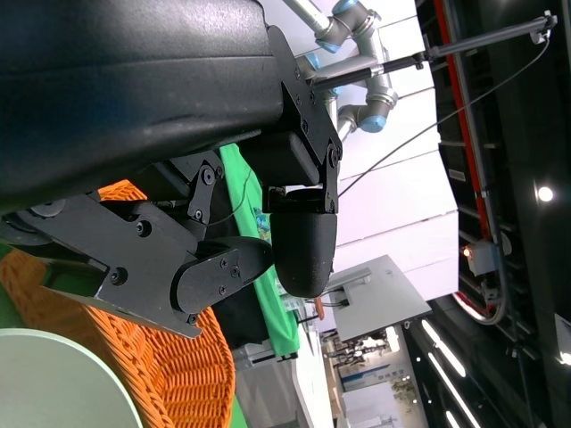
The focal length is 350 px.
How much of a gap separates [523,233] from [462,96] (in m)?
1.455

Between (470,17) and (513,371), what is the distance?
156.80 inches

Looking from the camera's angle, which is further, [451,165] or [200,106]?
[451,165]

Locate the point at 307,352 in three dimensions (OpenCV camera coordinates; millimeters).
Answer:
(61, 527, 1333)

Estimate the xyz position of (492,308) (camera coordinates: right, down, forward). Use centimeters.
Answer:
(253.8, 118.5, 435.8)

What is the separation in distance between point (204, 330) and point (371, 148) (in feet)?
5.613

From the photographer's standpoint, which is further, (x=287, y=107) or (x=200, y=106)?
(x=287, y=107)

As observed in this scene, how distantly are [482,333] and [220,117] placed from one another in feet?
17.690

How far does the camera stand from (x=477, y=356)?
4.420 metres

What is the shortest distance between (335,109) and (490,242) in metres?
3.429

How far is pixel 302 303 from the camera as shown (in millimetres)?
1001

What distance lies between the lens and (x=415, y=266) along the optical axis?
2.222 metres

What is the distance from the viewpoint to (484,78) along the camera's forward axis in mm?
3411

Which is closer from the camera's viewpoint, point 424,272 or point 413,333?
point 424,272

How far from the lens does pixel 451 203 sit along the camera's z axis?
6.923 feet

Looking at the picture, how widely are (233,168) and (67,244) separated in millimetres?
828

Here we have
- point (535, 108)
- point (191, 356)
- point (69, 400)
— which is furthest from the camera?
point (535, 108)

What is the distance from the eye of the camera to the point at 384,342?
14.143 ft

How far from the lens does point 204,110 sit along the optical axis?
2.74 inches

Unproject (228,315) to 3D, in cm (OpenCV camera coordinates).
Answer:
(-16.2, 26.1, 90.8)

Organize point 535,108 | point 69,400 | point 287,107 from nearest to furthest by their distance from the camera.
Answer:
point 287,107, point 69,400, point 535,108

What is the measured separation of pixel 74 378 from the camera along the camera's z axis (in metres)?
0.200

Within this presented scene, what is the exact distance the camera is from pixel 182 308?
0.304 feet
